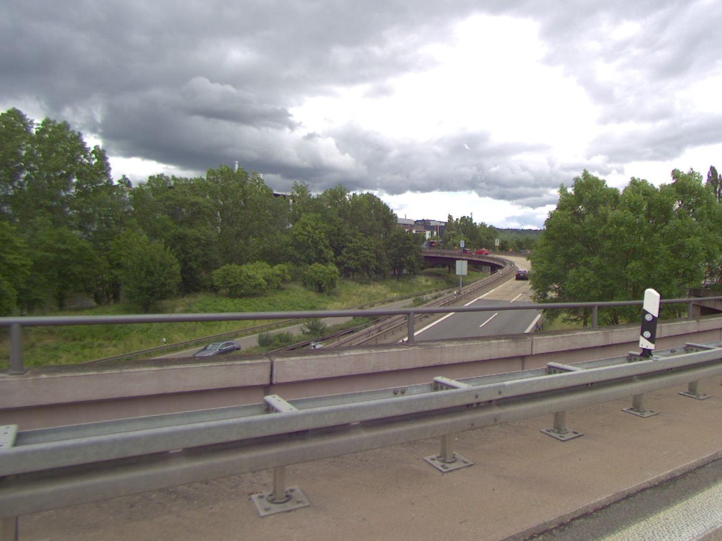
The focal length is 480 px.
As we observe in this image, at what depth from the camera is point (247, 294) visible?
69.3 m

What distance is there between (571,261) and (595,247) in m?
2.15

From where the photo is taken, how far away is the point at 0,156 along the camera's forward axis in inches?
2071

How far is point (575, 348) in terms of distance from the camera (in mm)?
5992

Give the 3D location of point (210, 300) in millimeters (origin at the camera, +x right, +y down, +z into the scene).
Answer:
(-19278, 3704, 63422)

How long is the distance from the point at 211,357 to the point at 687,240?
99.1 ft

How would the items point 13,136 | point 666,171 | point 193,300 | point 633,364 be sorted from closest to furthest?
point 633,364, point 666,171, point 13,136, point 193,300

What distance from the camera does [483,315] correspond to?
39.2 m

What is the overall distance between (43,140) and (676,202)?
65.6m

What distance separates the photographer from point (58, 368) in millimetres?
36416

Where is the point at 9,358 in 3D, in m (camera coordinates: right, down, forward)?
(-25.87, 6.29, 37.16)

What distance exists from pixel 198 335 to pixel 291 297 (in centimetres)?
2502

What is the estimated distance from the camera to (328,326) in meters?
48.2

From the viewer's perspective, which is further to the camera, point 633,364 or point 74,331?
point 74,331

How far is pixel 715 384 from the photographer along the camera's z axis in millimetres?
5956

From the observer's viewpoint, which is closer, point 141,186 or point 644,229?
point 644,229

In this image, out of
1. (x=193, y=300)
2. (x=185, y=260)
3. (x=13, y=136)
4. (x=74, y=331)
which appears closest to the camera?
(x=74, y=331)

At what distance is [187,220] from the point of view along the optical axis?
74187 millimetres

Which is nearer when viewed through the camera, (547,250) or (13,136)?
(547,250)

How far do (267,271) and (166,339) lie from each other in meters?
28.7

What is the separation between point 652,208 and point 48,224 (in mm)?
57308

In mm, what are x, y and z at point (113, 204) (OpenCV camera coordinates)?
(-31570, -8121, 63549)

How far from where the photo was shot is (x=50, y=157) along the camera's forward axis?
55.2m
